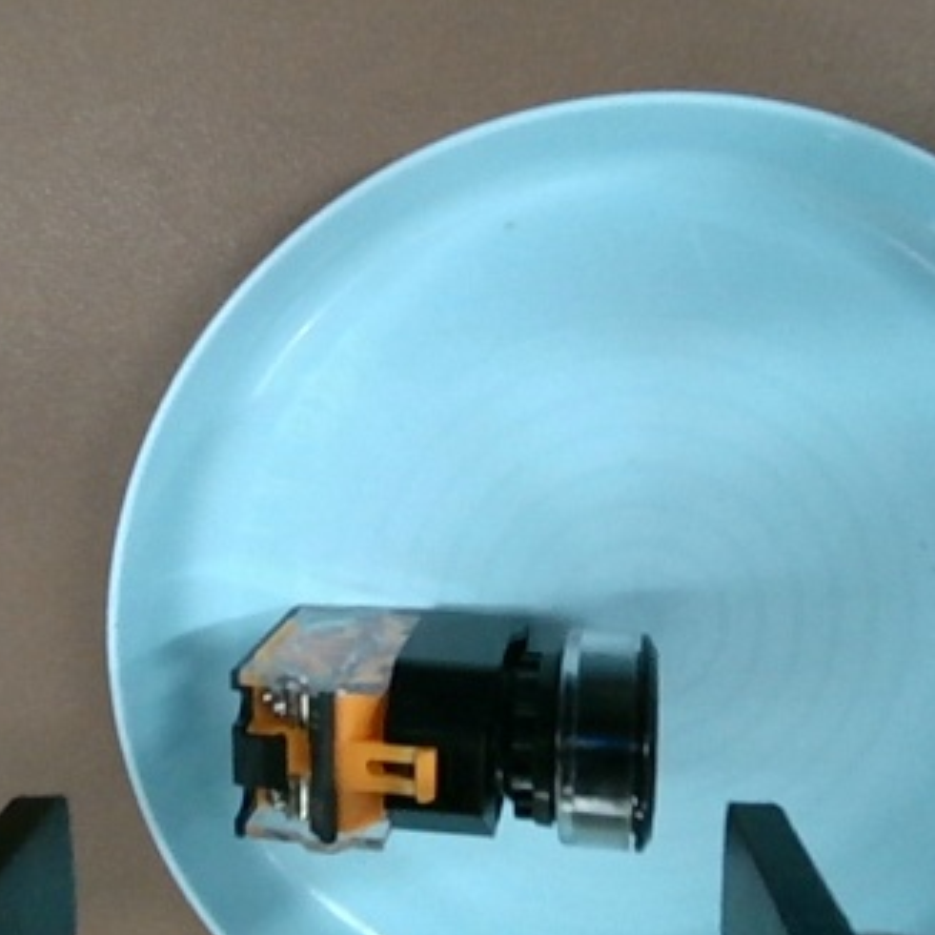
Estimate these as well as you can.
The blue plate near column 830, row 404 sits 19.5 centimetres from the camera.
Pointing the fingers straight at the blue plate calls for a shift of 7.4 centimetres to the right and 6.6 centimetres up.
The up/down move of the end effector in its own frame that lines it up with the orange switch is 1.7 centimetres up.
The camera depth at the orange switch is 17.0 centimetres.
